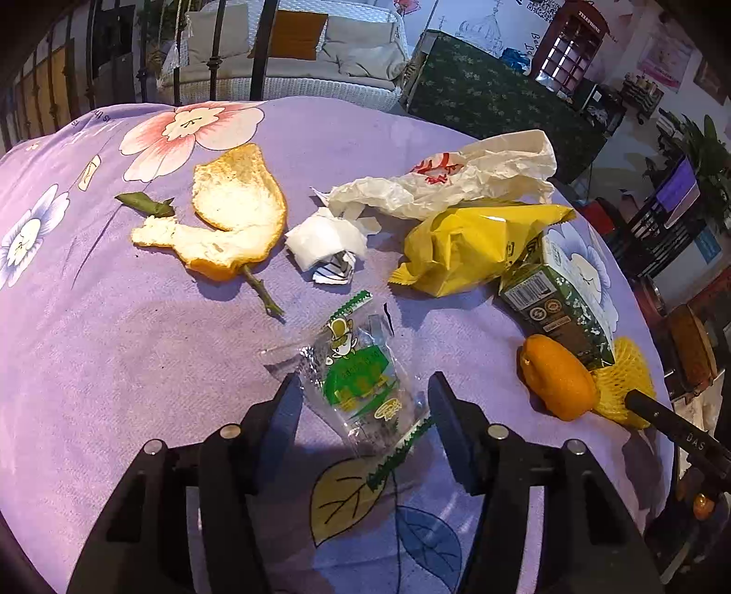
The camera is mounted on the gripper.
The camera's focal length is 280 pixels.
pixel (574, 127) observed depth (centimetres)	159.1
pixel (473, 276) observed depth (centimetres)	14.9
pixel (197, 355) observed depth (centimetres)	11.6
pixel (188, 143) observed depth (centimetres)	18.3
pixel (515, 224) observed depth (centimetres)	14.6
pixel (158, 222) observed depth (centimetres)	14.1
